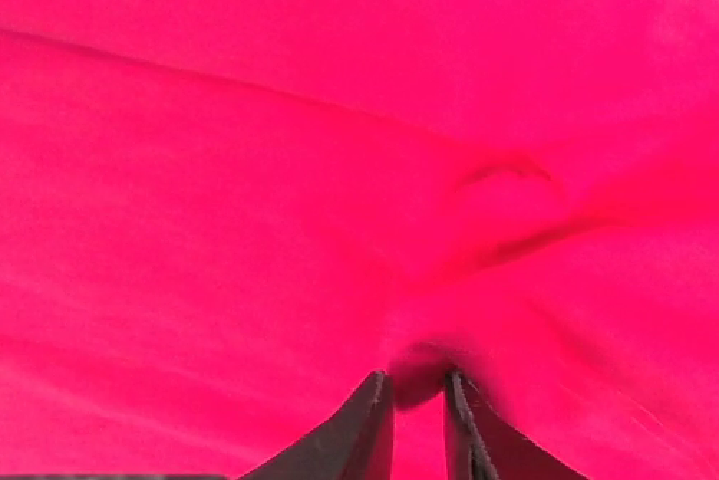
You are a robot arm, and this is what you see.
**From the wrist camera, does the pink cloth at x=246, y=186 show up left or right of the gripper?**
left

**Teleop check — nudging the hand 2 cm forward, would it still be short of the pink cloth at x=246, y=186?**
yep

